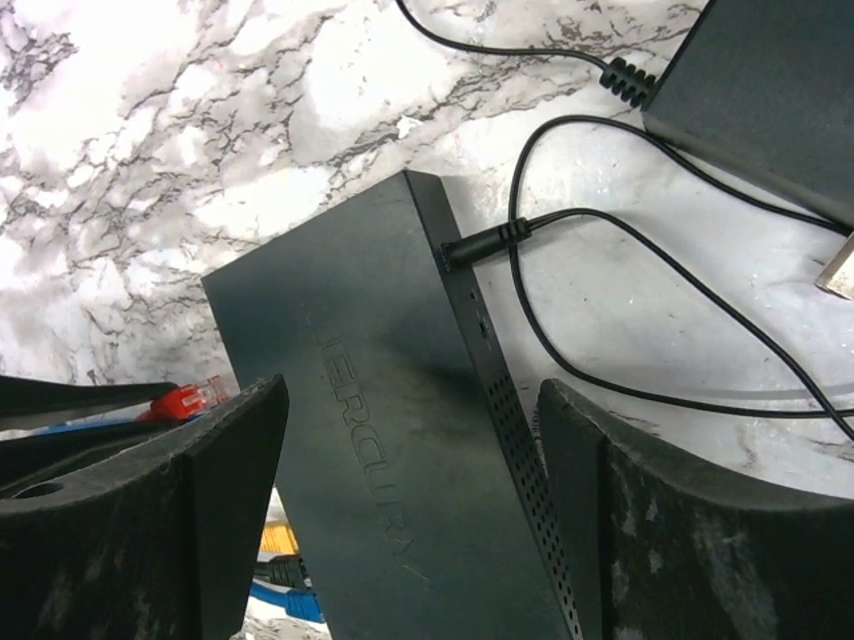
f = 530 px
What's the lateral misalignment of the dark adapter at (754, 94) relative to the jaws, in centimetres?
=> 7.5 cm right
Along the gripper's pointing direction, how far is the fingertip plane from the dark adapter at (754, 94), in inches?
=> 1.1 in
